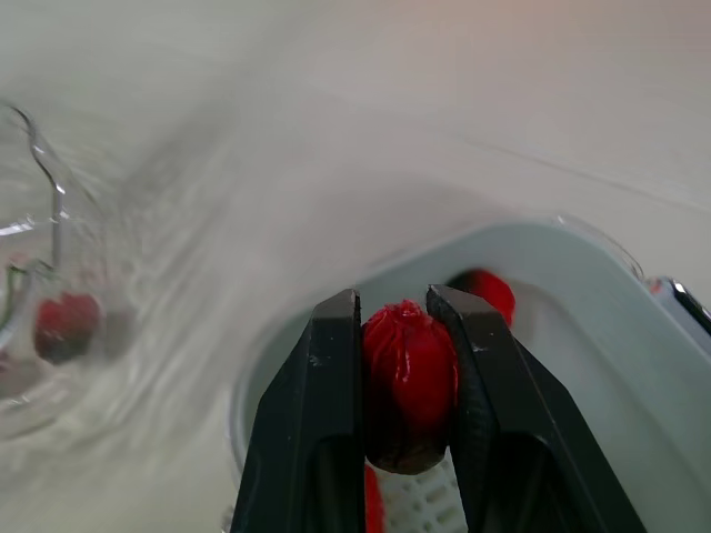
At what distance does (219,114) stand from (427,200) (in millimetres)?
157

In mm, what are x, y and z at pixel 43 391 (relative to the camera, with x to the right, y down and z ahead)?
(-156, 62, 215)

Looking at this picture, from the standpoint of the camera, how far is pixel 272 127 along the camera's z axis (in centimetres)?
29.2

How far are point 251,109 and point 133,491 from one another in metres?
0.238

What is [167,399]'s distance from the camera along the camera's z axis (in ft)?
0.694

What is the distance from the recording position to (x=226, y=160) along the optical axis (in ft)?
0.920

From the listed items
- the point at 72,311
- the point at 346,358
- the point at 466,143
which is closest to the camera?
the point at 346,358

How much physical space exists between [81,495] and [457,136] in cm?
28.2

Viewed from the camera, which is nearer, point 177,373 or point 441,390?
point 441,390

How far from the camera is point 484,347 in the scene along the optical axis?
0.068m

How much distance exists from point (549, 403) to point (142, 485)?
7.81 inches

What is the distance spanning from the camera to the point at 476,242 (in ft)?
0.532

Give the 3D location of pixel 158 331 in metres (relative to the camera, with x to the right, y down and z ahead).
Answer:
(-0.101, 0.033, 0.223)

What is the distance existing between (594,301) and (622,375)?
0.109 ft

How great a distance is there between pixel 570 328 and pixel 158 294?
0.664 ft

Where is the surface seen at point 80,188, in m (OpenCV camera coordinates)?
(-0.172, -0.050, 0.270)

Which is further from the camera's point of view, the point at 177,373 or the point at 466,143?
the point at 466,143

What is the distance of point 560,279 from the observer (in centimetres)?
16.7

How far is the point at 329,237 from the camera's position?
0.820 feet

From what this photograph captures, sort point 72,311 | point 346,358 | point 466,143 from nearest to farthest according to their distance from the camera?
point 346,358 < point 72,311 < point 466,143

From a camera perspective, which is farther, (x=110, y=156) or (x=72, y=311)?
(x=110, y=156)

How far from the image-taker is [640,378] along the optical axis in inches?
6.40

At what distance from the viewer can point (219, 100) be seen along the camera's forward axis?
1.005 ft
